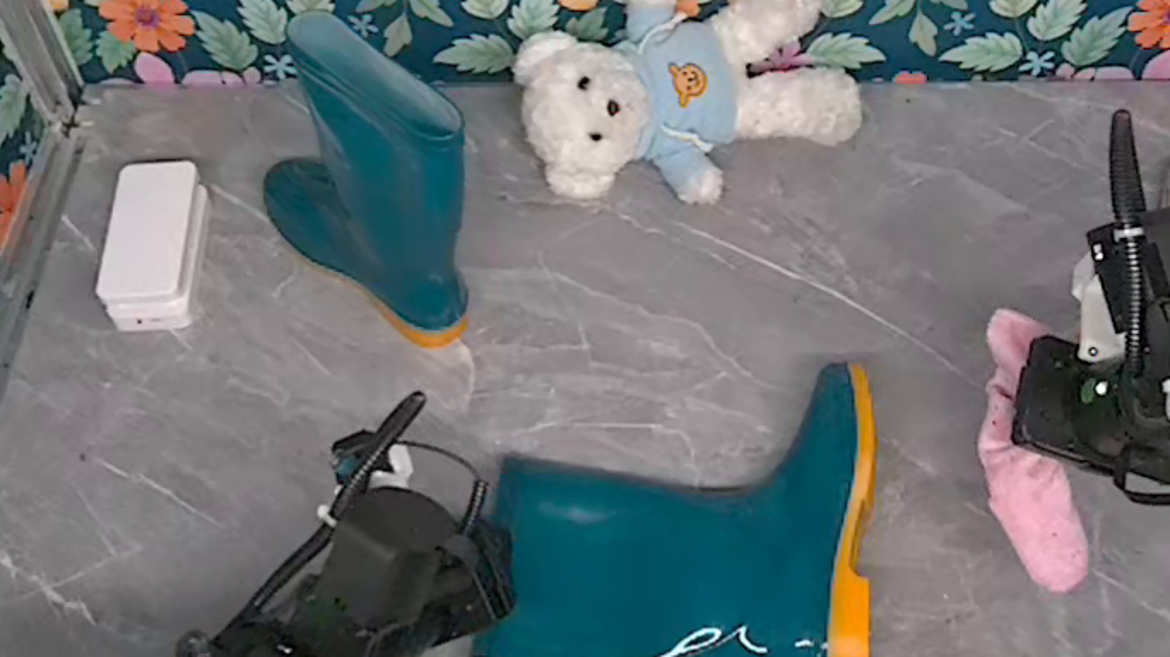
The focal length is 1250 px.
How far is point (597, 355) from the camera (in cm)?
104.2
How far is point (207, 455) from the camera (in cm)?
98.3
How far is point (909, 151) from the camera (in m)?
1.178
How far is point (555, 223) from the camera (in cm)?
113.2
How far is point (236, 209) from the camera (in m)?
1.131
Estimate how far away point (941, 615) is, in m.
0.901
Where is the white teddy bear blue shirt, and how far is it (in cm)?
(683, 82), 112.3 cm
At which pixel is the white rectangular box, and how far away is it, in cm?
(153, 247), 104.9 cm
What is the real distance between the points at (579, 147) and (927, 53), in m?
0.383
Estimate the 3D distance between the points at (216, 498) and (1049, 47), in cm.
87.2
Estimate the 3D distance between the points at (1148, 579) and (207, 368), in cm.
74.9
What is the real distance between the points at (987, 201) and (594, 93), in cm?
37.7
